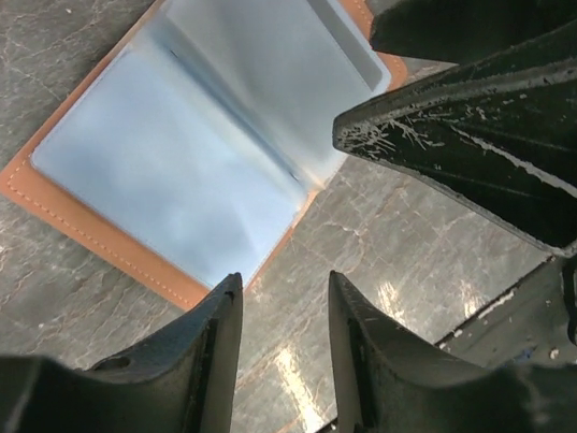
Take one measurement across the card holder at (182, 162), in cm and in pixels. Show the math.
Physical size: about 10.3 cm
Opposite edges: (122, 41), (311, 200)
Size in pixels = sqrt((311 - 122)^2 + (200 - 41)^2) = 247 px
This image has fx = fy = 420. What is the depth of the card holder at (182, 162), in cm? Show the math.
Distance from the camera = focal length * physical size / size in pixels = 420 * 10.3 / 247 = 17.5 cm
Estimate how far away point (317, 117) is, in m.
0.189
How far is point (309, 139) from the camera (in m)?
0.189
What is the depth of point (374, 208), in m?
0.228
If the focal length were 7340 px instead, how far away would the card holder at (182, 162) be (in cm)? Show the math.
Distance from the camera = focal length * physical size / size in pixels = 7340 * 10.3 / 247 = 306.1 cm
